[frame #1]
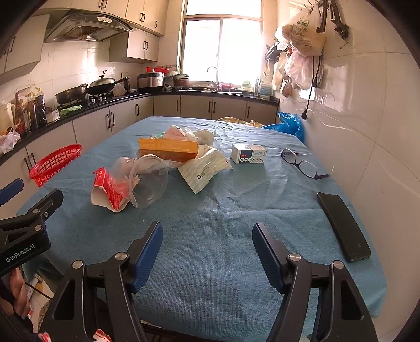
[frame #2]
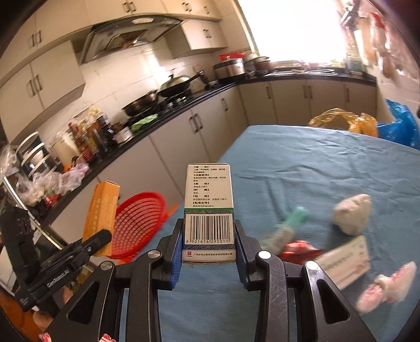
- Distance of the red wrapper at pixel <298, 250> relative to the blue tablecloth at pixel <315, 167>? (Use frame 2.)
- Looks like 223 mm.
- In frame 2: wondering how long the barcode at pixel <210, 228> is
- Maybe 31 mm.
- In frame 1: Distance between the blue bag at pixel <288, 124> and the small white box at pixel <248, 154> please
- It comes to 736 mm.
